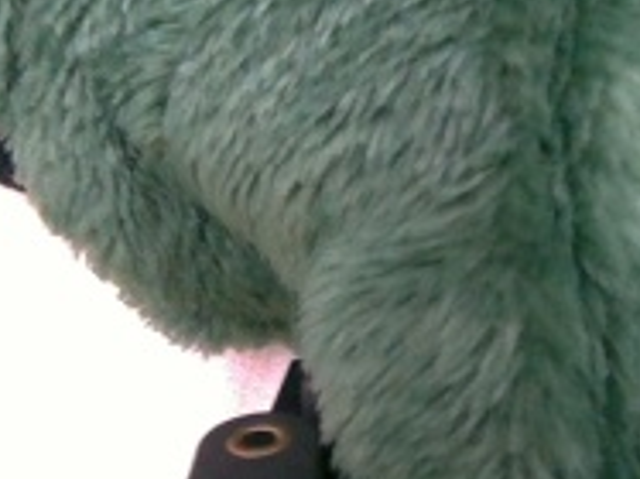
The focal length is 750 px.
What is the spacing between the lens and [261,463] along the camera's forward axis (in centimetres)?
7.3

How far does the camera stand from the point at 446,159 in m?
0.068

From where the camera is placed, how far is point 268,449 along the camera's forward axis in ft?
0.249

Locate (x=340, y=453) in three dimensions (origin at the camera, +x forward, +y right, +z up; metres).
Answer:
(0.073, 0.002, -0.021)

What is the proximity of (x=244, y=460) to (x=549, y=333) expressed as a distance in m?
0.032

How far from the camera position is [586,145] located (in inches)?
2.50

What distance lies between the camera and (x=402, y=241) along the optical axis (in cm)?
7.0

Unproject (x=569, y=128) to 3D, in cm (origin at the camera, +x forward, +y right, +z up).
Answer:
(6.4, 2.2, 1.0)

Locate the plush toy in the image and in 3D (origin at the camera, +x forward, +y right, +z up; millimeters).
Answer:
(552, 206), at (64, 21, 3)

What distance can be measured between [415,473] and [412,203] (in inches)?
0.99

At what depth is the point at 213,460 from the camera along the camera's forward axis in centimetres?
7.4

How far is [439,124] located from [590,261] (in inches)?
0.74

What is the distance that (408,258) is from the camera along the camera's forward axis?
0.227 ft

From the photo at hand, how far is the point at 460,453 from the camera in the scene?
6.5 centimetres

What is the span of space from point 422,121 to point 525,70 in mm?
11
